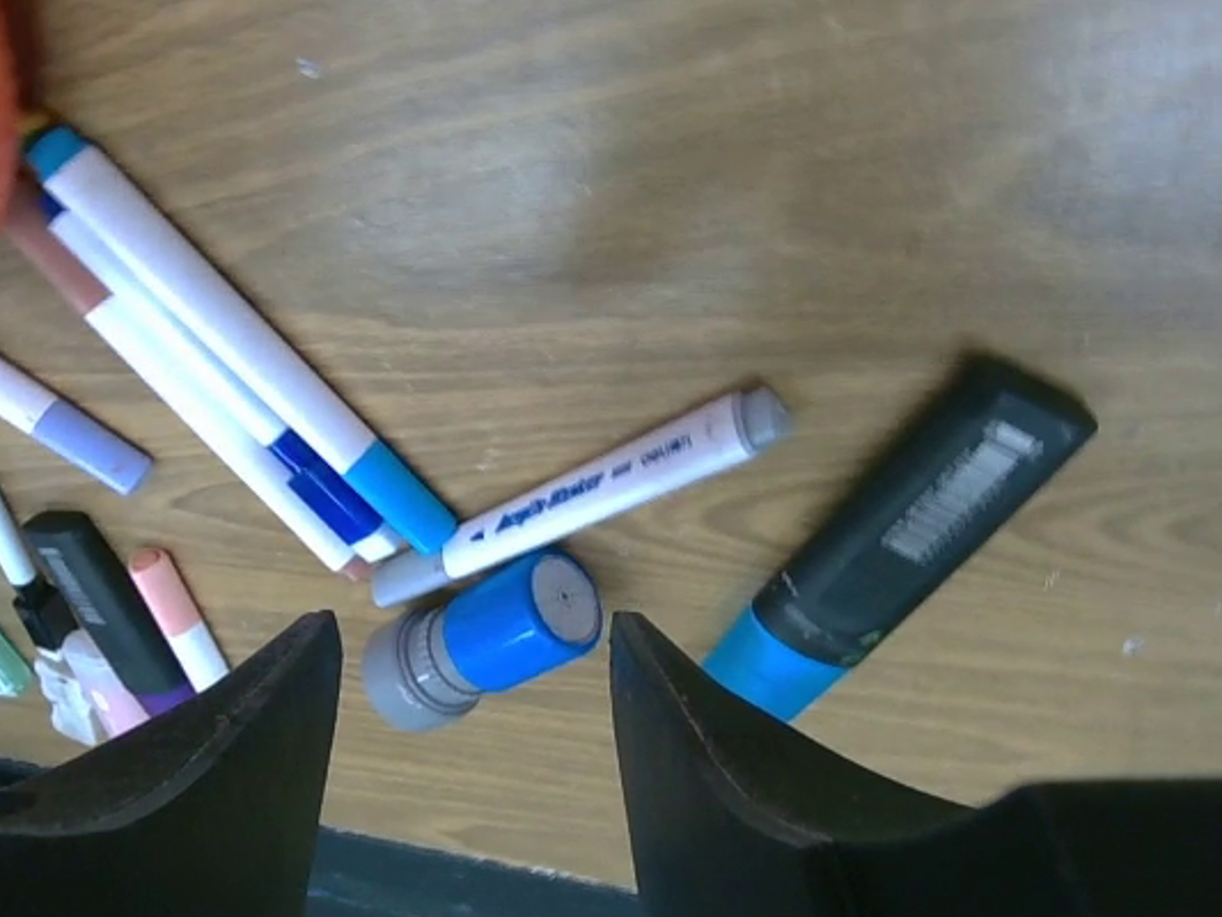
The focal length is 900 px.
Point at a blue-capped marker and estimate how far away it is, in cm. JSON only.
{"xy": [76, 173], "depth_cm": 18.3}
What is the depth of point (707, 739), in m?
0.091
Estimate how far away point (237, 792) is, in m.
0.096
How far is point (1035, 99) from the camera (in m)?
0.129
